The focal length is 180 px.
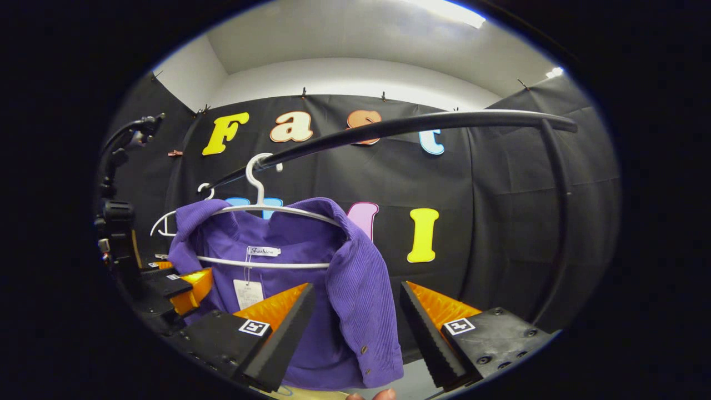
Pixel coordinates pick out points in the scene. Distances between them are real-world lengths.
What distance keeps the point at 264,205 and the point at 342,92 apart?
4.235 ft

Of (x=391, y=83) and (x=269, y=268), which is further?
(x=391, y=83)

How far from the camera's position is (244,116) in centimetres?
82.1

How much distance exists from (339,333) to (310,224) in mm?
224

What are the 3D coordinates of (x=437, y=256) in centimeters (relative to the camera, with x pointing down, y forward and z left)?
(29.9, 79.7, -40.6)

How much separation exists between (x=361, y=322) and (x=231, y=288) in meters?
0.222

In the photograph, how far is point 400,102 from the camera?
1067mm

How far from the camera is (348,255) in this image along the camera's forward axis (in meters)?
0.228

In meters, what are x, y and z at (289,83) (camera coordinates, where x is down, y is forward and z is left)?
(-1.178, 1.103, 0.578)

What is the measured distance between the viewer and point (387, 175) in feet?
2.864

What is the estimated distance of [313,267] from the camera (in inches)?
9.48

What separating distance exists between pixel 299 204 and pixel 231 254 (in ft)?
0.497

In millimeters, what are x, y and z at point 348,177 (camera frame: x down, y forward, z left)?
(-147, 840, 39)

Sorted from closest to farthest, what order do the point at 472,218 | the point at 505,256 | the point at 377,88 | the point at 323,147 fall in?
1. the point at 323,147
2. the point at 505,256
3. the point at 472,218
4. the point at 377,88

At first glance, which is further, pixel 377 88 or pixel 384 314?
pixel 377 88

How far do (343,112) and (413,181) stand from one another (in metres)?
0.627

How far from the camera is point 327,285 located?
216mm

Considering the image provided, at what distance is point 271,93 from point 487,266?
1986 millimetres

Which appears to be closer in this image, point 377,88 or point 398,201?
point 398,201

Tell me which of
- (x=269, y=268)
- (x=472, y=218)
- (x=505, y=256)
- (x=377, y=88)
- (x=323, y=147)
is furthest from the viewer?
(x=377, y=88)

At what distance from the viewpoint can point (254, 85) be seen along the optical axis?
104.1cm

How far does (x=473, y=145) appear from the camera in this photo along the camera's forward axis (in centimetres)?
102.9

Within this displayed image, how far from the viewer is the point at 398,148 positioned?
3.054 ft
